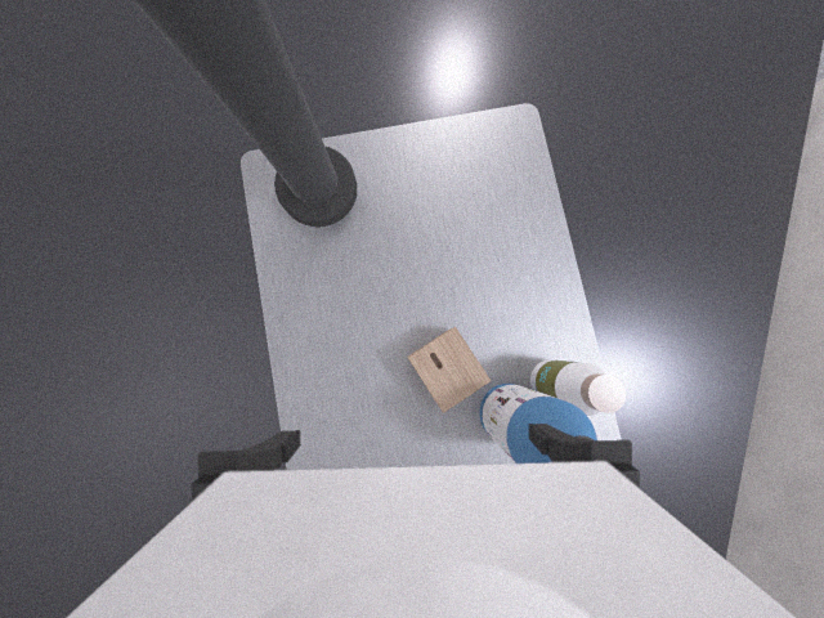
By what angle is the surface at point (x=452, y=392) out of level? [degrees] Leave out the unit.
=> 0
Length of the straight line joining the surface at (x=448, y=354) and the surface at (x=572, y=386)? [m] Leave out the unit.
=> 0.111
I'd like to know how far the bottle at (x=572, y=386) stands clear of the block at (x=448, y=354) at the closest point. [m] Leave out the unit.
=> 0.055
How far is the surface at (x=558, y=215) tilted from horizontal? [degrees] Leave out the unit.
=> 1
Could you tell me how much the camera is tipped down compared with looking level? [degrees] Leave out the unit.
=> 84
